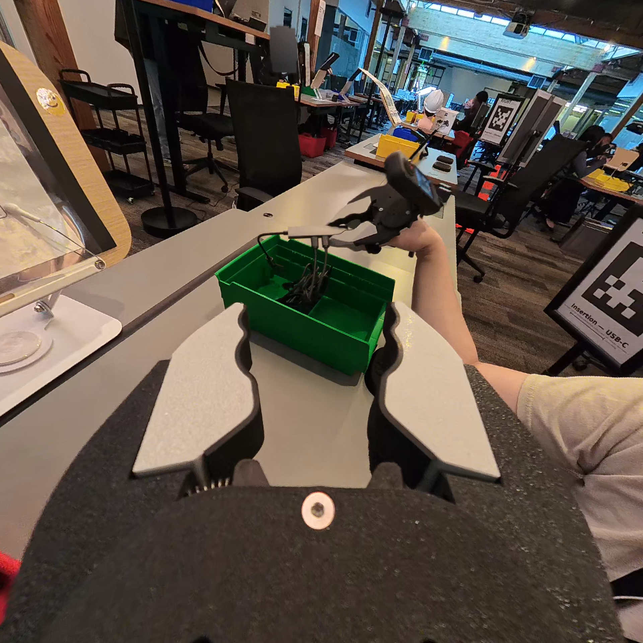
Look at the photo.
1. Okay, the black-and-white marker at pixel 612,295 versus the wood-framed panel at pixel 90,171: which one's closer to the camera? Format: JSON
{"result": "wood-framed panel"}
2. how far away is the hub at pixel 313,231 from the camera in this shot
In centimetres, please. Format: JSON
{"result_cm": 45.1}
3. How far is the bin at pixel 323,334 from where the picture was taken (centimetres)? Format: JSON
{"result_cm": 43.2}
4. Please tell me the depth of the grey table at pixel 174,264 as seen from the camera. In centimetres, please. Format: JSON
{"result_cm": 60.8}
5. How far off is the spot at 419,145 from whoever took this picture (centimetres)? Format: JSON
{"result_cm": 187.1}
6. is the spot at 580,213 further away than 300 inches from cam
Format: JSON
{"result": false}
